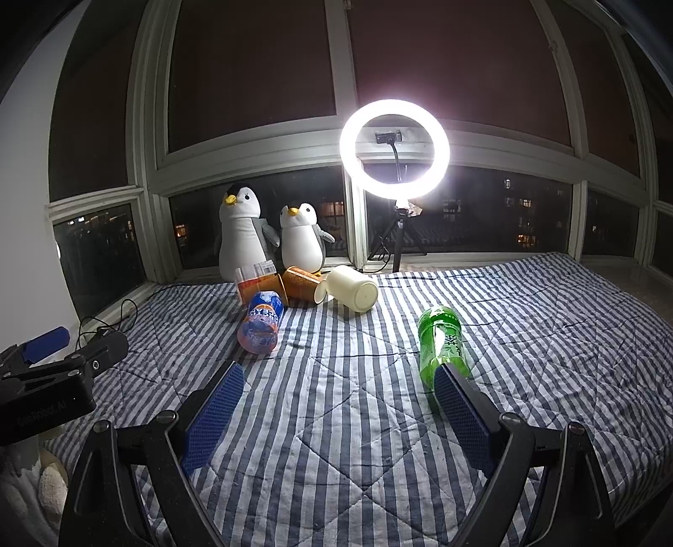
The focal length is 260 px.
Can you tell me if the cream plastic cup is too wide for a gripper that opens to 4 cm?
yes

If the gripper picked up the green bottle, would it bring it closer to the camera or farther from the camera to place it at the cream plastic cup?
farther

